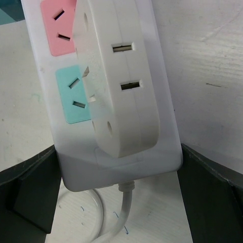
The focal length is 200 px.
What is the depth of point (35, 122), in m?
0.214
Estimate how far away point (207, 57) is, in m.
0.133
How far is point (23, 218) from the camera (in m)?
0.085
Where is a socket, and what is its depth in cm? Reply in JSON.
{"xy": [78, 172], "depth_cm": 12.4}
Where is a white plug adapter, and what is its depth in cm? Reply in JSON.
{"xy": [123, 86], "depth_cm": 8.3}
